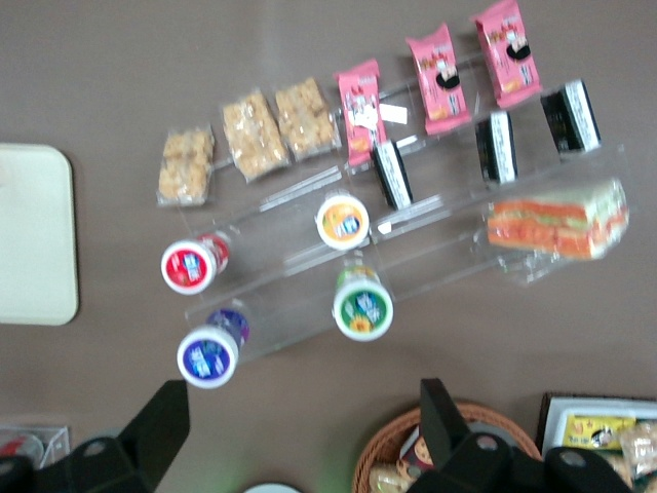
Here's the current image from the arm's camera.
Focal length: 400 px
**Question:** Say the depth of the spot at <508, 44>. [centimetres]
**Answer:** about 48.6cm

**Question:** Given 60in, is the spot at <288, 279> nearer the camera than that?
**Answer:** yes

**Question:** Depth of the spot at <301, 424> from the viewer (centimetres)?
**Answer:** about 63.6cm

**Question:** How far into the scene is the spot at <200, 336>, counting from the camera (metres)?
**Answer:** about 0.369m

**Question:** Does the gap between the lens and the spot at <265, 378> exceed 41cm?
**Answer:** yes

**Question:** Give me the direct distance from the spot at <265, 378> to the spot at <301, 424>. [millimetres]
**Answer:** about 97mm

